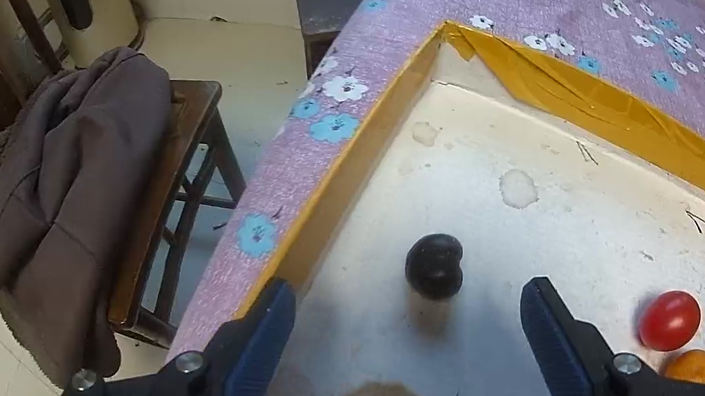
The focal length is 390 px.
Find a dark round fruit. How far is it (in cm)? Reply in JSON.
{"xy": [431, 268], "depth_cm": 14.7}
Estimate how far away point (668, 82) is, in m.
0.291
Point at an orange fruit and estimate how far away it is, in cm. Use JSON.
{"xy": [695, 366], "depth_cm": 12.6}
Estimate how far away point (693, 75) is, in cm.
31.2
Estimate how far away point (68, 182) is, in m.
0.383
